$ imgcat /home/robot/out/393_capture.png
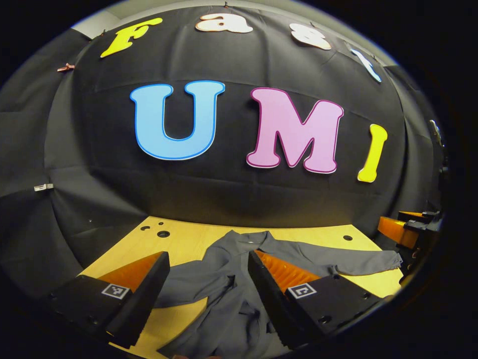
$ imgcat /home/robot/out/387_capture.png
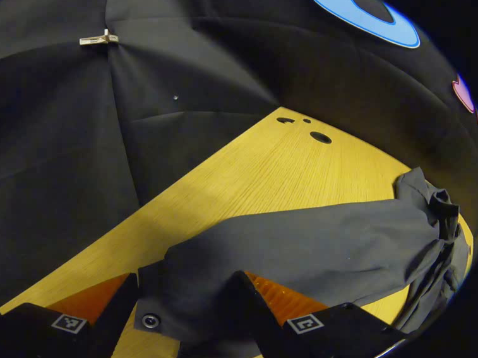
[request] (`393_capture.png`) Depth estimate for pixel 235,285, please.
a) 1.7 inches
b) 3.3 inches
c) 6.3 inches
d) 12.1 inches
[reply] d
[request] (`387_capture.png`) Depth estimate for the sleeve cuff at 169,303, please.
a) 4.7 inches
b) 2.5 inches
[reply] a
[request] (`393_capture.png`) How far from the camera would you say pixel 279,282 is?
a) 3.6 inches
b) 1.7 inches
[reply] a
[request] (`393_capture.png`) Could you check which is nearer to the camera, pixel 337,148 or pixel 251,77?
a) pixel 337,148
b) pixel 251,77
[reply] b
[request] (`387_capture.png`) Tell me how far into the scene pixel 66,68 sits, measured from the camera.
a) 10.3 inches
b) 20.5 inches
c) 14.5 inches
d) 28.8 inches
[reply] a
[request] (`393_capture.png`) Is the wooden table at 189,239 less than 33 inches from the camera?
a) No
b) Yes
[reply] b
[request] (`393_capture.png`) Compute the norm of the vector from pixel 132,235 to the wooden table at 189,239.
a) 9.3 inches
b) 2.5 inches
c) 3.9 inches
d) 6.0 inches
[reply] a
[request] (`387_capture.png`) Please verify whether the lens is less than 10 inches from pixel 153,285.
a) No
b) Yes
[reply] b
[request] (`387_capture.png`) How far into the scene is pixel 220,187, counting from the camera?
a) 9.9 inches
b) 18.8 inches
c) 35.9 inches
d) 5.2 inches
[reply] a
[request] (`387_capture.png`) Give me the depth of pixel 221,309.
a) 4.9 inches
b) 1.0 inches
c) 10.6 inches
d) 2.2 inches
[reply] a
